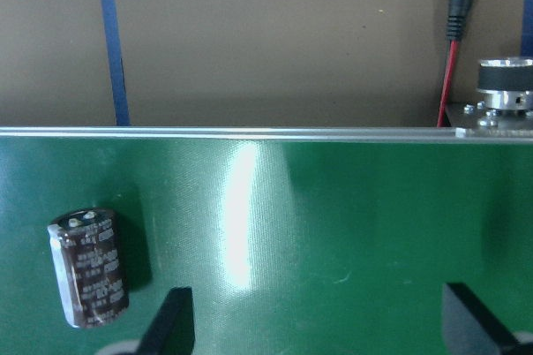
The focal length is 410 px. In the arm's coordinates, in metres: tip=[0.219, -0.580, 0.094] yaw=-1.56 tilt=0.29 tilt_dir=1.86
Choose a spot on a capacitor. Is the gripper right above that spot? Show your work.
Capacitor: at (89, 268)
Where the gripper would land: (326, 264)
Error right in the picture ≈ -0.109 m
Error up in the picture ≈ -0.005 m
Picture right, in the arm's axes = (cos(yaw), sin(yaw)) = (cos(-1.56), sin(-1.56)) = (0.011, -1.000)
Picture up, in the arm's axes = (-sin(yaw), cos(yaw)) = (1.000, 0.011)
Move = error right × picture right + error up × picture up = -0.109 × (0.011, -1.000) + (-0.005) × (1.000, 0.011) = (-0.006, 0.109) m
New position = tip + move = (0.219, -0.580) + (-0.006, 0.109) = (0.213, -0.471) m
Distance to move = √((-0.006)² + 0.109²) = 0.109 m
Lined up (within 0.02 m)? 0.109 ≥ 0.02, so no
